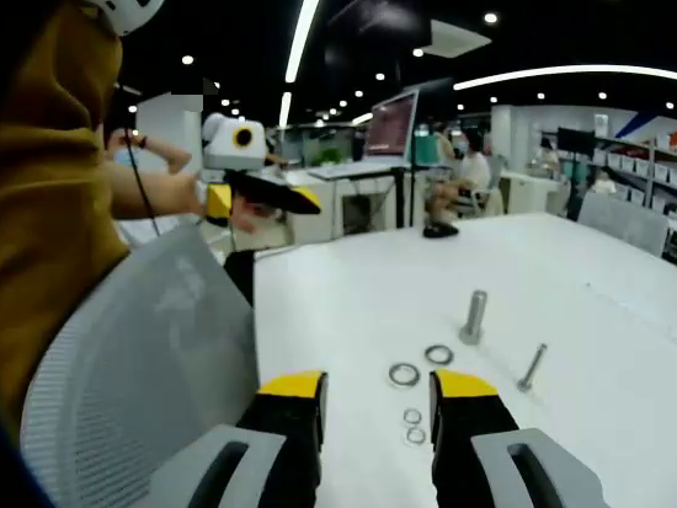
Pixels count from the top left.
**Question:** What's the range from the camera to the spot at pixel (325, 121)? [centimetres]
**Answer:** 379.2 centimetres

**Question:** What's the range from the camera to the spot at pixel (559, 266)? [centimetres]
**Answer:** 30.0 centimetres

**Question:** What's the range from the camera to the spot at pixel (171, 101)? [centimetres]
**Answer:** 190.0 centimetres

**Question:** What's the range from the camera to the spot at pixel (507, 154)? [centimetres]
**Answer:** 342.6 centimetres

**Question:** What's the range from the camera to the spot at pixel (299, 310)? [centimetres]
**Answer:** 27.1 centimetres

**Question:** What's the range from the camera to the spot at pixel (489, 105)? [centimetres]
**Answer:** 331.7 centimetres

